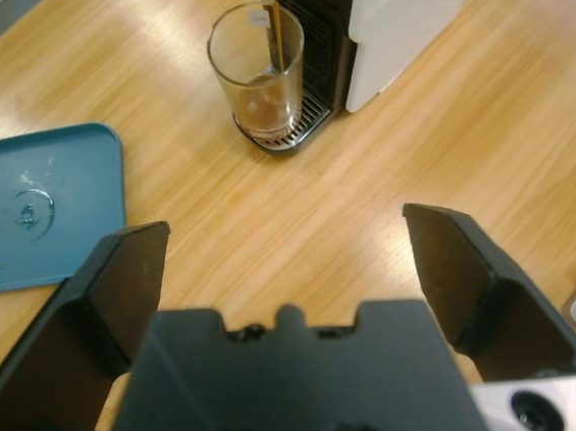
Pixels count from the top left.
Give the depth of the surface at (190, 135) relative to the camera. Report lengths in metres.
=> 0.340
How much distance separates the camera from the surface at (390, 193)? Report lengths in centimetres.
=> 31.2
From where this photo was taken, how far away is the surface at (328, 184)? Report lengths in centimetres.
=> 31.7
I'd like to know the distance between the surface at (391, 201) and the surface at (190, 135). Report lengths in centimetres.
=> 22.7
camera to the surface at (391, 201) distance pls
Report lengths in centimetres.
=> 30.9
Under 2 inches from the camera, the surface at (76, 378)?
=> nope
